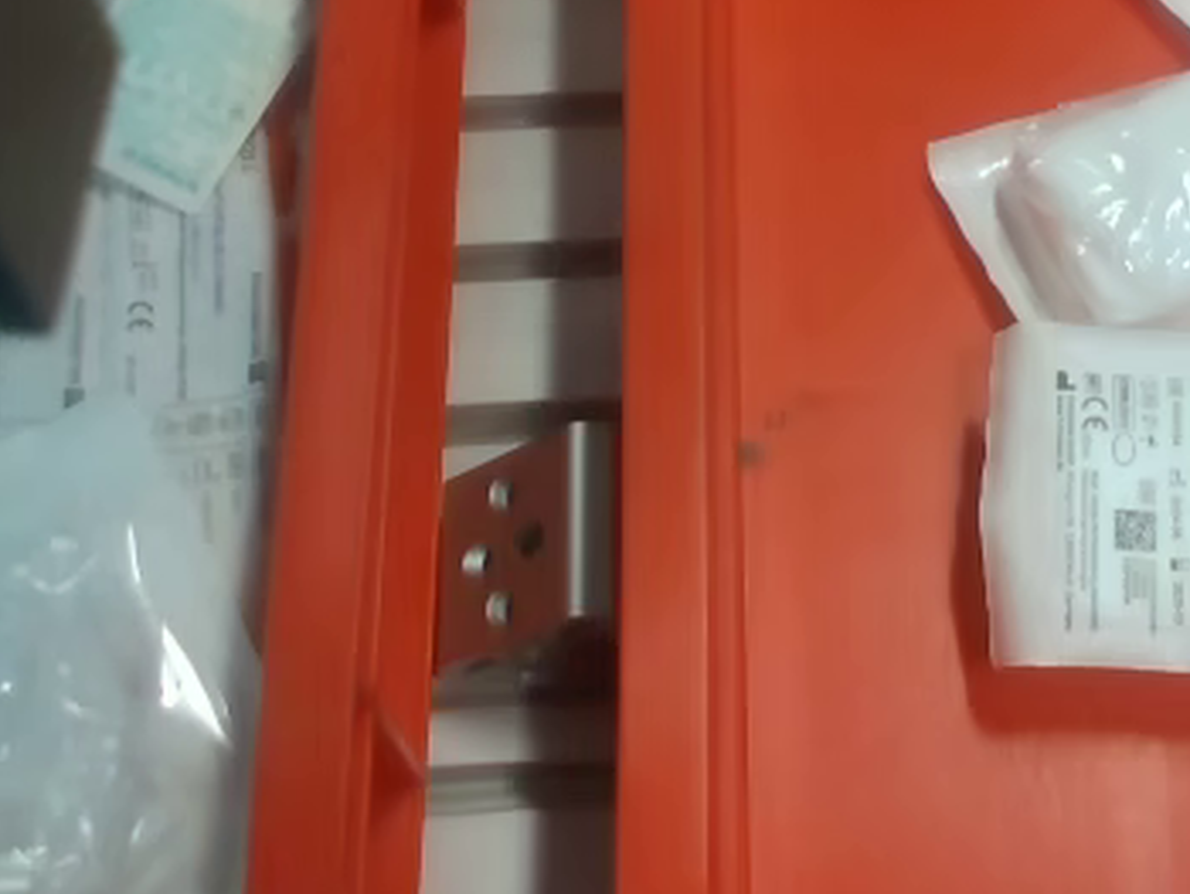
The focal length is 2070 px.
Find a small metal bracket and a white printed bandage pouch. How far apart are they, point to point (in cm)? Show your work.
Small metal bracket: at (525, 518), depth ~ 40.7 cm
White printed bandage pouch: at (1167, 474), depth ~ 41.2 cm
Offset in the image plane ~ 12.7 cm
Depth offset = 41.2 - 40.7 = 0.5 cm
Total distance = sqrt(offset in the image plane**2 + depth offset**2) = sqrt(12.7**2 + 0.5**2) = 12.7 cm
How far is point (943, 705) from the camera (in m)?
0.422
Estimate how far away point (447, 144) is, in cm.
46.3
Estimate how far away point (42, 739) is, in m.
0.388
